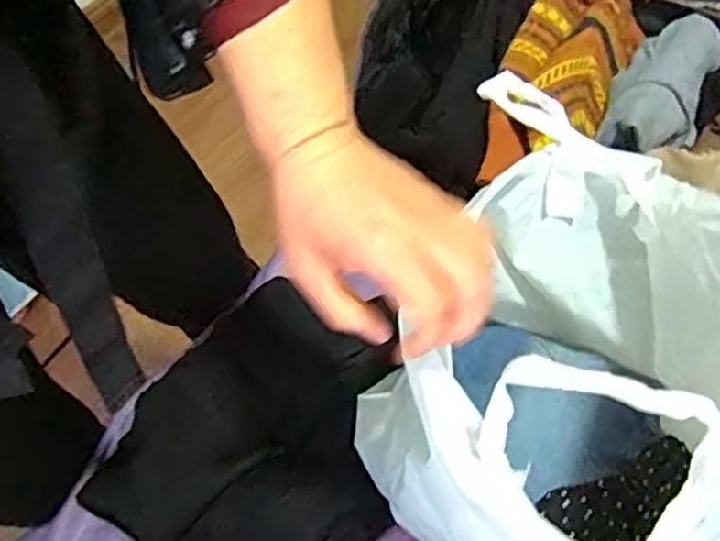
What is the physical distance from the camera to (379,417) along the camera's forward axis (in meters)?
0.61

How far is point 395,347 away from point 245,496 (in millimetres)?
184

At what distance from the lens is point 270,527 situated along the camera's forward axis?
0.62 metres

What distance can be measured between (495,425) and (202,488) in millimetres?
363

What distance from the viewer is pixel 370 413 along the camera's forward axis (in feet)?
2.10

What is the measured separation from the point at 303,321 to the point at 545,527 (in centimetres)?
35.1

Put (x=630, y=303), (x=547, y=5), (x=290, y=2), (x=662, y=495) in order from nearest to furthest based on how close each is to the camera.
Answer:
(x=290, y=2) < (x=662, y=495) < (x=630, y=303) < (x=547, y=5)

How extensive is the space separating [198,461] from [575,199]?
1.289 feet

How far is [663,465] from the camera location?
22.72 inches

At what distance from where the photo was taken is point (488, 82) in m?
0.49

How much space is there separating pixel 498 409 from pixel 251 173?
41.9cm

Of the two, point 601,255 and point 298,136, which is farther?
point 601,255

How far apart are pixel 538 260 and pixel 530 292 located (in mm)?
64

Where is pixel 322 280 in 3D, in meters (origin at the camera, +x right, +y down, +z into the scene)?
(-0.018, 0.006, 0.367)

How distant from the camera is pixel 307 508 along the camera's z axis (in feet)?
2.03

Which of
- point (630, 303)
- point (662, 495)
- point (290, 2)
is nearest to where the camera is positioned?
point (290, 2)

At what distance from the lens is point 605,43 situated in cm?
70.6

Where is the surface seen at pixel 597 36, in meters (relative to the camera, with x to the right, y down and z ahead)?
(0.227, -0.221, 0.696)

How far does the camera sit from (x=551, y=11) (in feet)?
2.28

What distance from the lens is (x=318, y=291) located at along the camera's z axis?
14.56 inches

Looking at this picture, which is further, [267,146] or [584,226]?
[584,226]

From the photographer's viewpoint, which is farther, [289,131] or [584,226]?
[584,226]

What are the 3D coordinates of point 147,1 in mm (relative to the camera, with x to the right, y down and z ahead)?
(-107, -135, 386)
